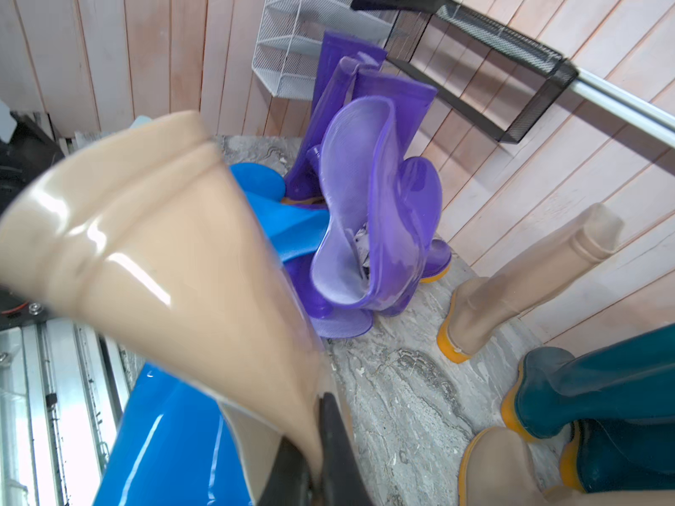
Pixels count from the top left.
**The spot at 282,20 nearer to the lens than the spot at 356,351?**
no

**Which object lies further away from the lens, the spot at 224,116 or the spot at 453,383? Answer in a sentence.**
The spot at 224,116, it's more distant.

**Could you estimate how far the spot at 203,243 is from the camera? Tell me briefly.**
Depth: 59mm.

